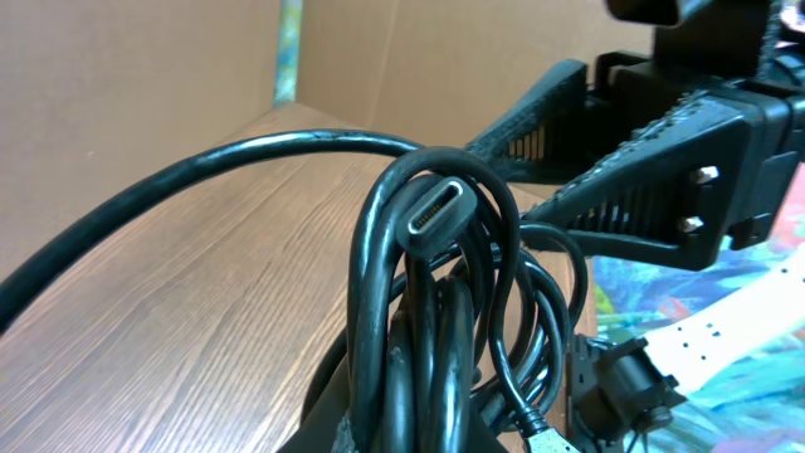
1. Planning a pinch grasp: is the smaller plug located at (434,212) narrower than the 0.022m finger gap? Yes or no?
yes
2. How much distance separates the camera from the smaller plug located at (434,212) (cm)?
8.8
